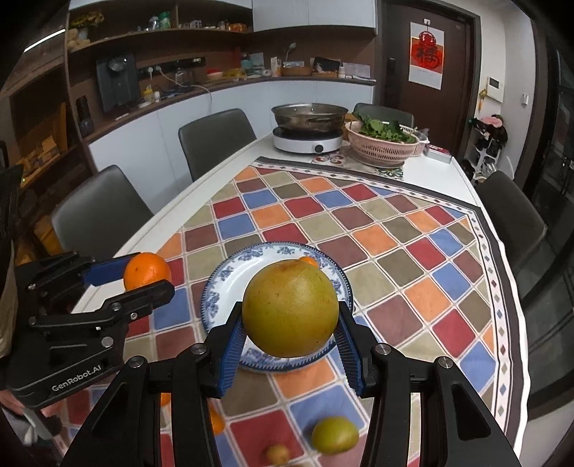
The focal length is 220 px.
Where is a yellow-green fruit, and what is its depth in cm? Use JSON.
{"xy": [290, 310], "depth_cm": 8.4}
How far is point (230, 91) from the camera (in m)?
1.159
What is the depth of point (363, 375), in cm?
6.2
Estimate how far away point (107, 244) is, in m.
0.609
